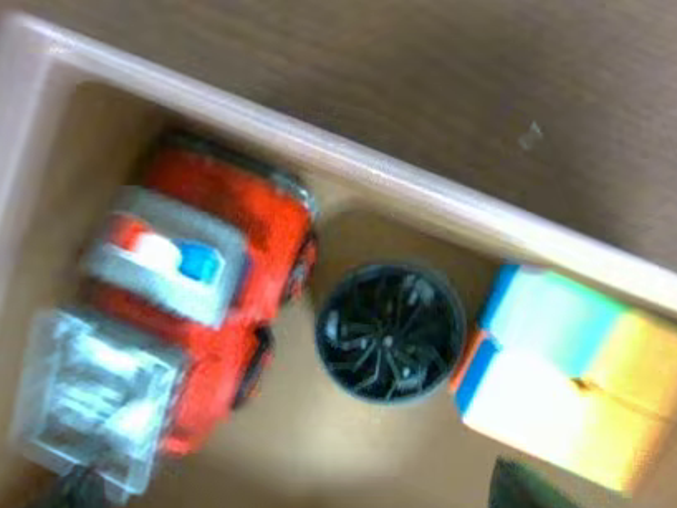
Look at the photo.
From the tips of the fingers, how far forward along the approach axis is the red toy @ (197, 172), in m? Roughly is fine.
The red toy @ (197, 172): 0.10m.

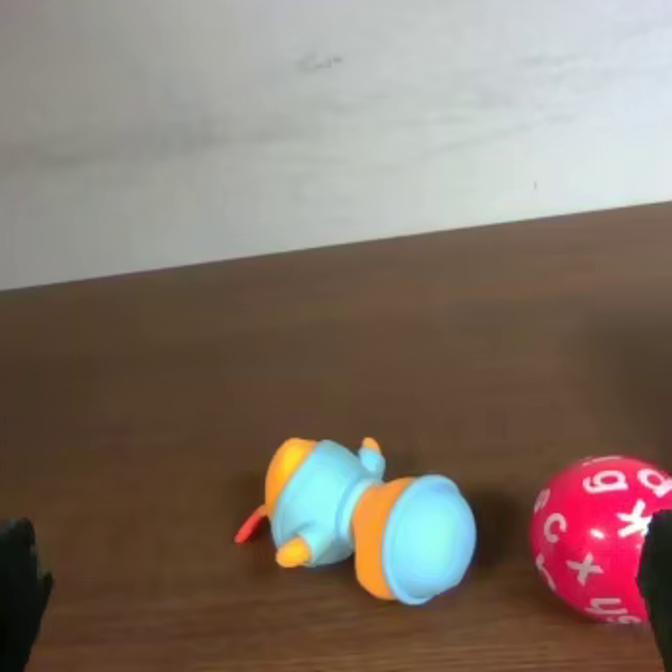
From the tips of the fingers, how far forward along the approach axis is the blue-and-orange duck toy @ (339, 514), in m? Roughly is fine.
The blue-and-orange duck toy @ (339, 514): 0.14m.

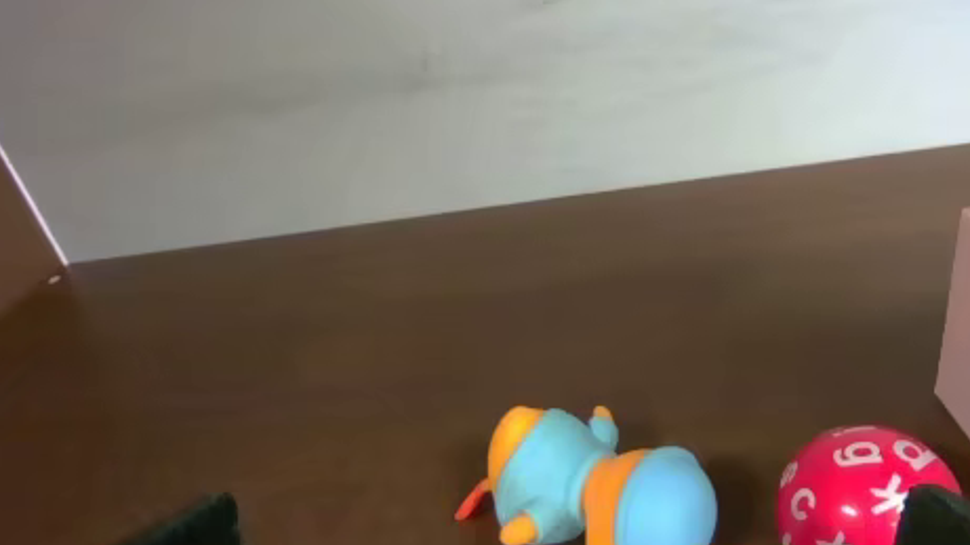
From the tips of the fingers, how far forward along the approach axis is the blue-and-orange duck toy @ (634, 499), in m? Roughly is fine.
The blue-and-orange duck toy @ (634, 499): 0.12m.

